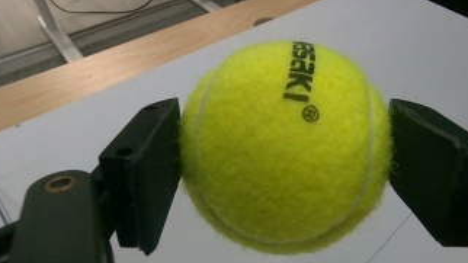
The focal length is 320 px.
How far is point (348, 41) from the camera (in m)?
0.43
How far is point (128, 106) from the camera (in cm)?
32.3
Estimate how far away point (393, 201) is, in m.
0.27
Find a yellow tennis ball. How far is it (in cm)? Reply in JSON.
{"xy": [285, 137], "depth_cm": 8.6}
